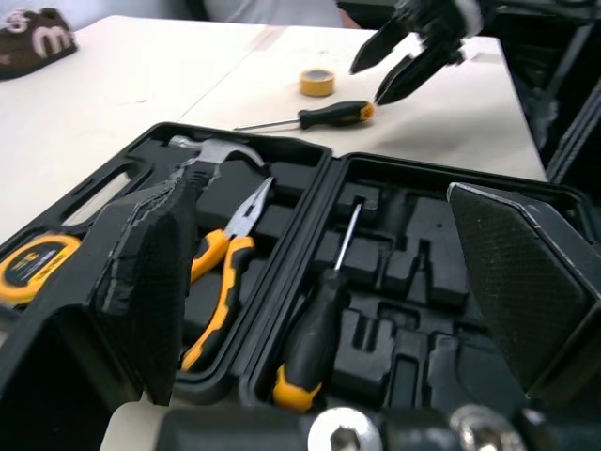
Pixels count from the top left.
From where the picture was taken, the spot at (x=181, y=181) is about 8.8 cm away.
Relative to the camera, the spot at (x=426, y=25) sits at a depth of 31.0 cm.
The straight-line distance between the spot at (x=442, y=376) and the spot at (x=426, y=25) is 27.8 cm.
